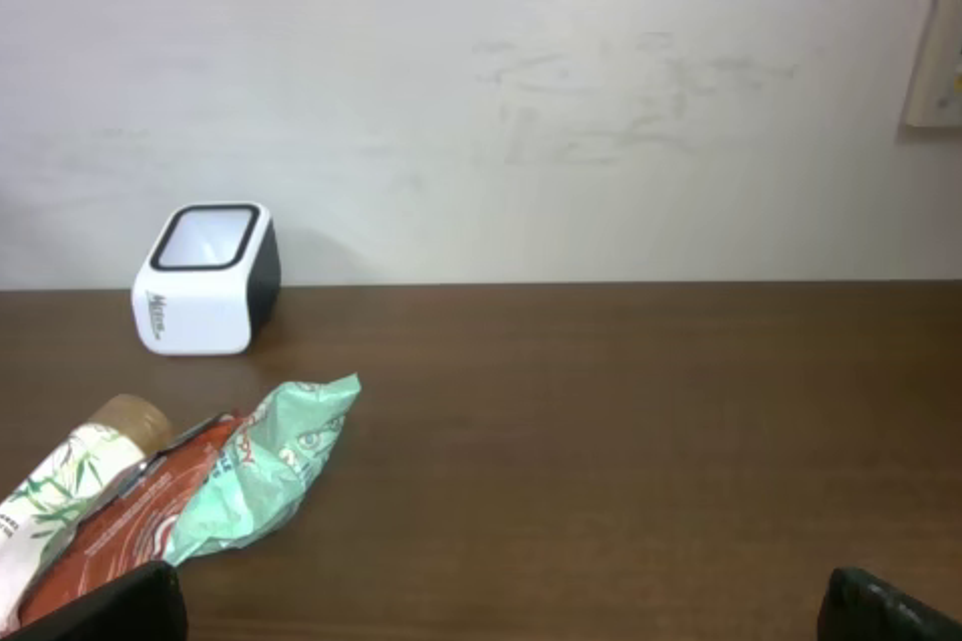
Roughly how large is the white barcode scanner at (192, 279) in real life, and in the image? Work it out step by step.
True span: about 11.4 cm
Endpoints: (137, 279), (280, 279)
Apparent span = 280 - 137 = 143 px
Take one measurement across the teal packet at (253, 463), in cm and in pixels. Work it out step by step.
True span: about 4.7 cm
Endpoints: (223, 445), (302, 494)
Apparent span = sqrt((302 - 223)^2 + (494 - 445)^2) = 93 px
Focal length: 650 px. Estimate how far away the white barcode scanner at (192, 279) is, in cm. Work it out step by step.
Depth = focal length * true span / apparent span = 650 * 11.4 / 143 = 51.8 cm
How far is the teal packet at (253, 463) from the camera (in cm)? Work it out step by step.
Depth = focal length * true span / apparent span = 650 * 4.7 / 93 = 32.8 cm
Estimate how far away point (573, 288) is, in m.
0.62
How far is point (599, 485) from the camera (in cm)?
37.4
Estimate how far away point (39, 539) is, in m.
0.30
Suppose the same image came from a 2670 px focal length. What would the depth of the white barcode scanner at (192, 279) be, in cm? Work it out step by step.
Depth = focal length * true span / apparent span = 2670 * 11.4 / 143 = 212.9 cm
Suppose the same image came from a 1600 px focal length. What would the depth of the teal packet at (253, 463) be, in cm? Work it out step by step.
Depth = focal length * true span / apparent span = 1600 * 4.7 / 93 = 80.9 cm
